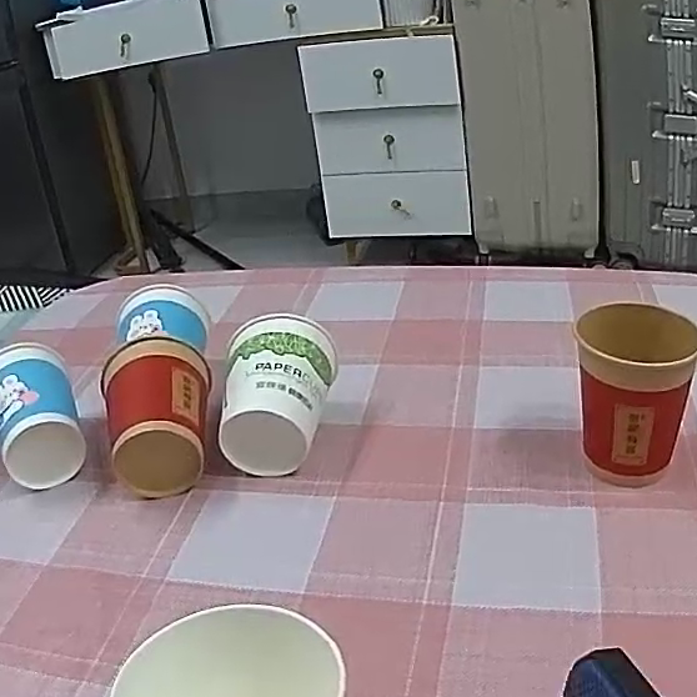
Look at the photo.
Operator: Can you tell me if the red cup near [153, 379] is too wide for a gripper that opens to 10 cm?
Robot: No.
Operator: left or right: which way should the red cup move to be centred horizontally in the shot?
Robot: Right.
